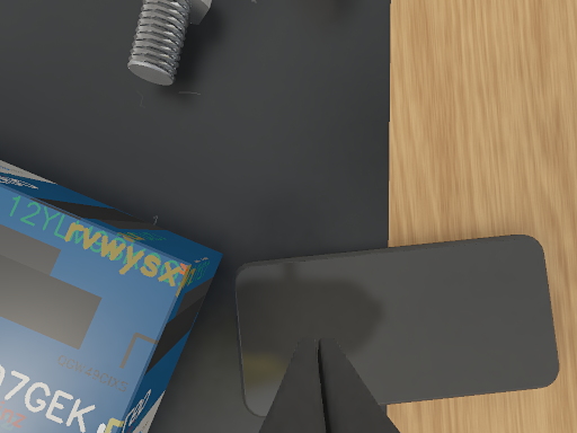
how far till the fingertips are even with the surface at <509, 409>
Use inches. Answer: 1.3 in.
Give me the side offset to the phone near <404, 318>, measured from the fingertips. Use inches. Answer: Right 1.7 in.
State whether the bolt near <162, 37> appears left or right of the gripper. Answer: Left.
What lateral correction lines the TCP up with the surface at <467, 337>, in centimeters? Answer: Right 7.1 cm.
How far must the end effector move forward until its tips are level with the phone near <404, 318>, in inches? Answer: 1.8 in.
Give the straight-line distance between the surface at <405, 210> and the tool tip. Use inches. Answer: 3.5 in.
